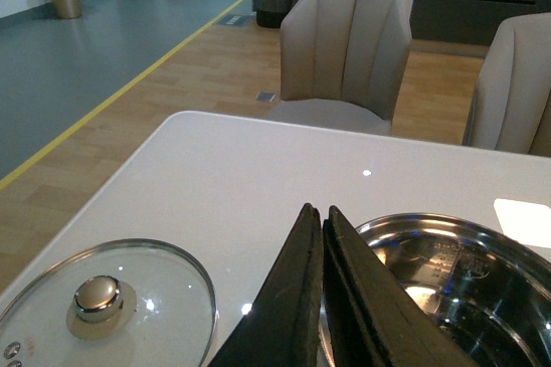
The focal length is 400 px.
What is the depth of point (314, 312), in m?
0.07
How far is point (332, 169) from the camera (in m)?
0.72
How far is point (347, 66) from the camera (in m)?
1.55
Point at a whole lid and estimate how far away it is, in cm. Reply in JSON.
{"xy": [127, 303], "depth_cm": 42.2}
